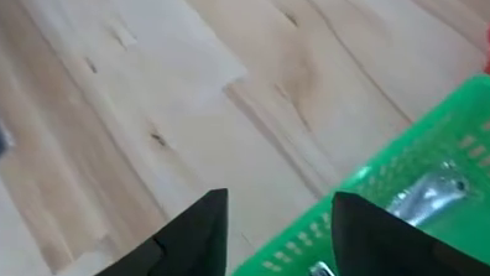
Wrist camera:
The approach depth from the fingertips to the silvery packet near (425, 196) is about 97 mm.
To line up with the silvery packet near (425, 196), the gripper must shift right.
